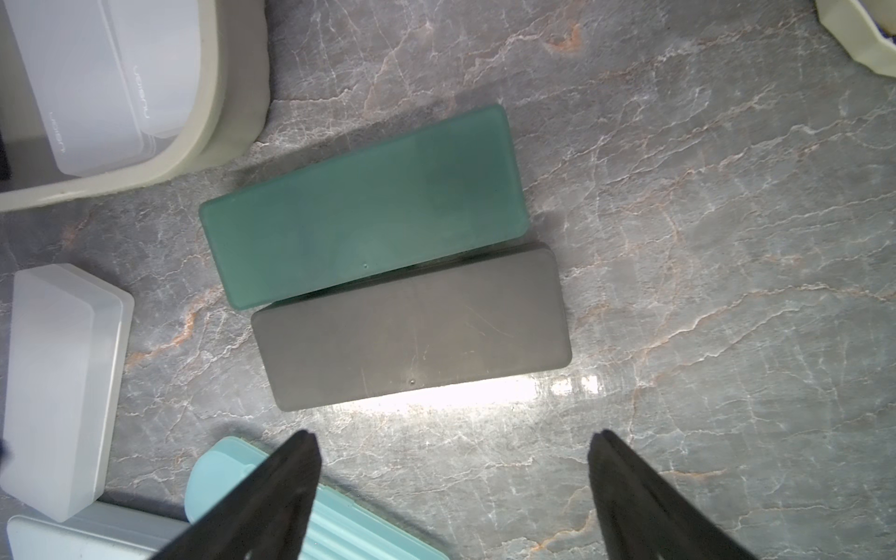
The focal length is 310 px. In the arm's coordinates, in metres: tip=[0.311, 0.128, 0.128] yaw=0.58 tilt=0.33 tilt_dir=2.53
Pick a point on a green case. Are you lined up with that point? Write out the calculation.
Green case: pixel (418, 199)
Going straight down, the gripper lands at: (470, 343)
Error right in the image ≈ -0.029 m
Error up in the image ≈ 0.075 m
Image right, in the arm's axes = (cos(yaw), sin(yaw)) = (cos(0.58), sin(0.58)) = (0.836, 0.548)
Image up, in the arm's axes = (-sin(yaw), cos(yaw)) = (-0.548, 0.836)
Move = error right × image right + error up × image up = -0.029 × (0.836, 0.548) + 0.075 × (-0.548, 0.836) = (-0.065, 0.047) m
Goal = tip + move = (0.311, 0.128) + (-0.065, 0.047) = (0.246, 0.175) m
Distance to move = √((-0.065)² + 0.047²) = 0.080 m
Lined up (within 0.02 m)? 0.080 ≥ 0.02, so no
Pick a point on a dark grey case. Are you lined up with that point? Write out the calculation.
Dark grey case: pixel (471, 321)
Going straight down, the gripper lands at: (470, 343)
Error right in the image ≈ 0.000 m
Error up in the image ≈ 0.012 m
Image right, in the arm's axes = (cos(yaw), sin(yaw)) = (cos(0.58), sin(0.58)) = (0.836, 0.548)
Image up, in the arm's axes = (-sin(yaw), cos(yaw)) = (-0.548, 0.836)
Move = error right × image right + error up × image up = 0.000 × (0.836, 0.548) + 0.012 × (-0.548, 0.836) = (-0.007, 0.010) m
Goal = tip + move = (0.311, 0.128) + (-0.007, 0.010) = (0.304, 0.138) m
Distance to move = √((-0.007)² + 0.010²) = 0.012 m
Lined up (within 0.02 m)? 0.012 < 0.02, so yes
